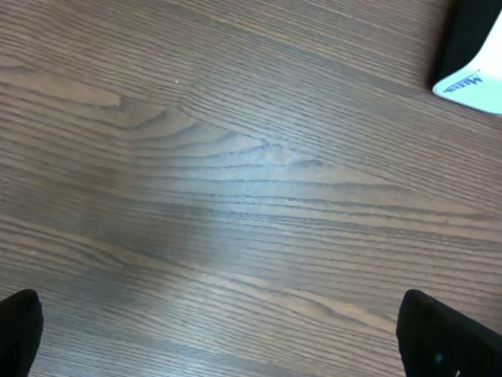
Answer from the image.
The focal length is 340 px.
The side of the gripper that the scanner at (496, 73) is on is the right.
